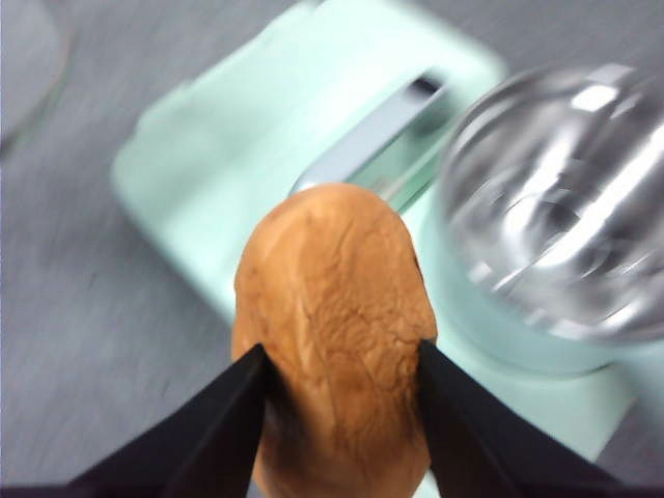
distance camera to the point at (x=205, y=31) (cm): 50.5
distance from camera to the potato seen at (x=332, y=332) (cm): 10.5
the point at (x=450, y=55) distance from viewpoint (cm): 34.9
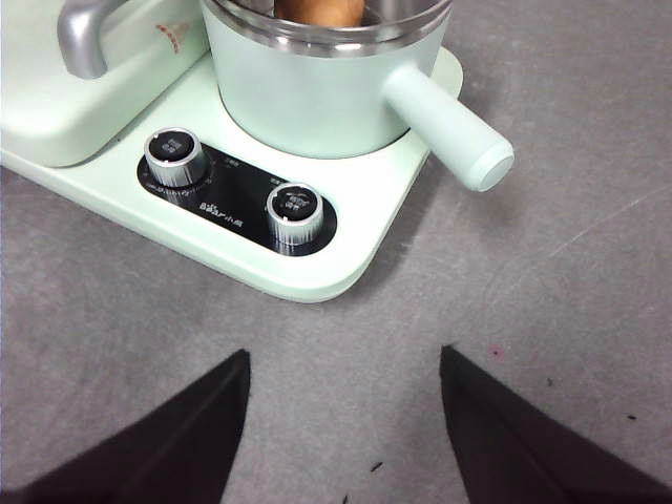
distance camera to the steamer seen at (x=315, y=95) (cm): 27.3
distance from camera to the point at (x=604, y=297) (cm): 34.0
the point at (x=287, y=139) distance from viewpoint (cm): 30.9
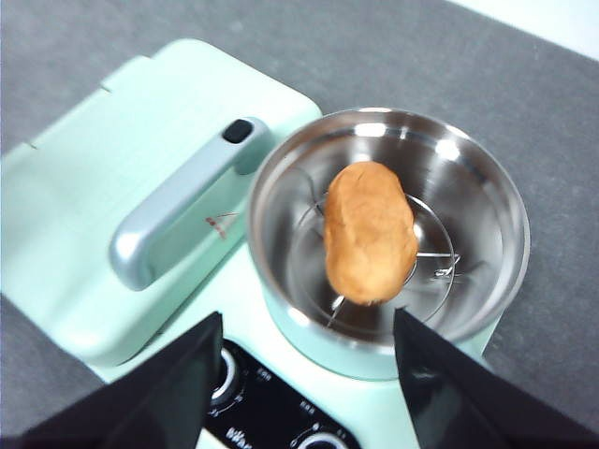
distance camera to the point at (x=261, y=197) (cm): 25.1
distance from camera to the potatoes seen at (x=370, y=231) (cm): 23.4
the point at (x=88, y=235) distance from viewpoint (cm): 28.7
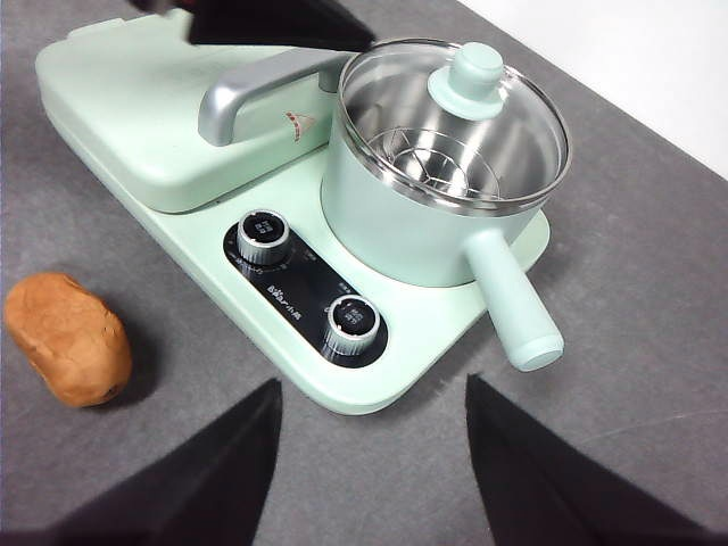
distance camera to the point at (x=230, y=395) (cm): 34.4
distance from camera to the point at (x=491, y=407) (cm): 10.3
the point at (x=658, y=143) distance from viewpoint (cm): 63.3
